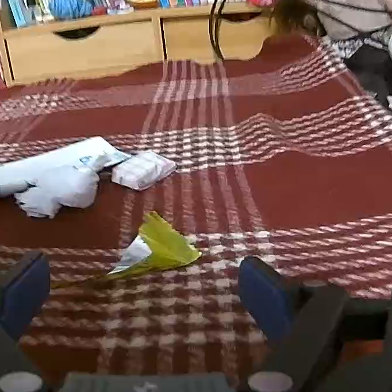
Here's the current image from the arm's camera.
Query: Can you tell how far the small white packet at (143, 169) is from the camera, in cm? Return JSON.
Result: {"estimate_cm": 30.2}
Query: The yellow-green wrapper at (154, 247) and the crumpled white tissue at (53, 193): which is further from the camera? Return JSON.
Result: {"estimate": "crumpled white tissue"}
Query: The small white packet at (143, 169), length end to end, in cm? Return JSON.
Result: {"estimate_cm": 4.0}
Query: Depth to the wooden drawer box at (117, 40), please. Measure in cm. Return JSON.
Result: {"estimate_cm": 63.8}
